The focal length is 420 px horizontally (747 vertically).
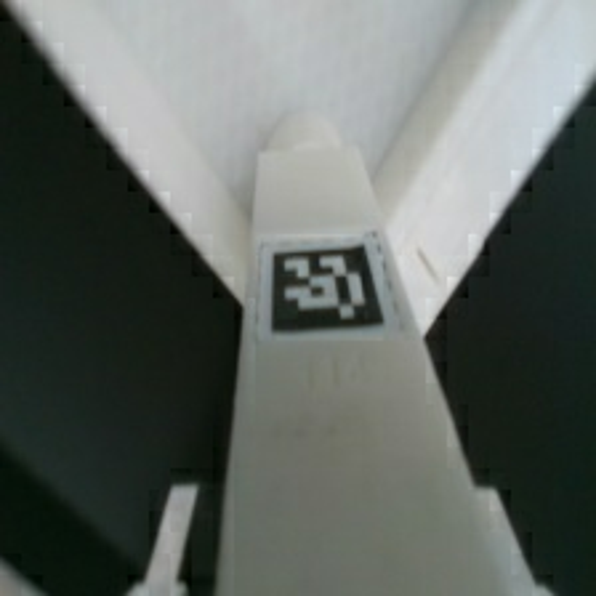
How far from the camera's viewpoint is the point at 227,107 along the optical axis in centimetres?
15.1

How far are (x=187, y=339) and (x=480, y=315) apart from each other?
12.6cm

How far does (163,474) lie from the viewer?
0.629ft

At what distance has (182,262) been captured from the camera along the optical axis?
16.6 cm

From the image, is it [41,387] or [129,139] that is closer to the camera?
[129,139]

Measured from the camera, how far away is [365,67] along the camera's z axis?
5.95 inches

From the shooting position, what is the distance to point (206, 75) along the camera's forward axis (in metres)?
0.147

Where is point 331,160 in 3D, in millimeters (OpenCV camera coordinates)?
(9, -23, 130)

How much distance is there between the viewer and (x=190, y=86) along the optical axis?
0.148 m

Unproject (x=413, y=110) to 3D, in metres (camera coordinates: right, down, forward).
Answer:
(0.041, -0.037, 0.153)

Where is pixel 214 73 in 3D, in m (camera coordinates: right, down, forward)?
(-0.031, -0.043, 0.147)

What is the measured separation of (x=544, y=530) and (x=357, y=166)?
0.558ft

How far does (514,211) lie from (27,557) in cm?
23.4

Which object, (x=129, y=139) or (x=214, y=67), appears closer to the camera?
(x=129, y=139)

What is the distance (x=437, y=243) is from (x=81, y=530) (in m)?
0.173

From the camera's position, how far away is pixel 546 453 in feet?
0.679

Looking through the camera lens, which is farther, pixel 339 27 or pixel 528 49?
pixel 339 27

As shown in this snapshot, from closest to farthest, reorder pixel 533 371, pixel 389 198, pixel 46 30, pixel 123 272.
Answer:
1. pixel 46 30
2. pixel 389 198
3. pixel 123 272
4. pixel 533 371

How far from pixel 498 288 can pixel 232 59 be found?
12.3cm

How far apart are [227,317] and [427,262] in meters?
0.081

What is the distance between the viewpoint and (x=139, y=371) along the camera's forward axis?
0.177 metres

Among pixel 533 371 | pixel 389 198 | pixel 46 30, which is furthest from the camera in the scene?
pixel 533 371

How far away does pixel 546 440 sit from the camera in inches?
8.06
